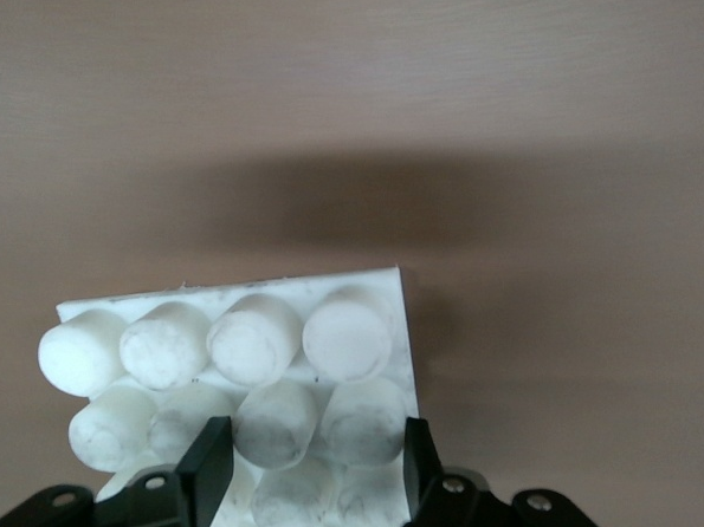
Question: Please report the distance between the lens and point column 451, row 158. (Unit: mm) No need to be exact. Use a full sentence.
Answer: Point column 451, row 158 lies at roughly 136 mm from the camera.

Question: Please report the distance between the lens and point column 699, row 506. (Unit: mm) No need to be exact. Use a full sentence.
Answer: Point column 699, row 506 lies at roughly 155 mm from the camera.

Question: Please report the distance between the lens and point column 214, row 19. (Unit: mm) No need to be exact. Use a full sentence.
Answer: Point column 214, row 19 lies at roughly 135 mm from the camera.

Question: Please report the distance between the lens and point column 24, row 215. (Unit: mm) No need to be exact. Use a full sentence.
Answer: Point column 24, row 215 lies at roughly 163 mm from the camera.

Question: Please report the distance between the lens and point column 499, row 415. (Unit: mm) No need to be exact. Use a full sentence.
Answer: Point column 499, row 415 lies at roughly 157 mm from the camera.

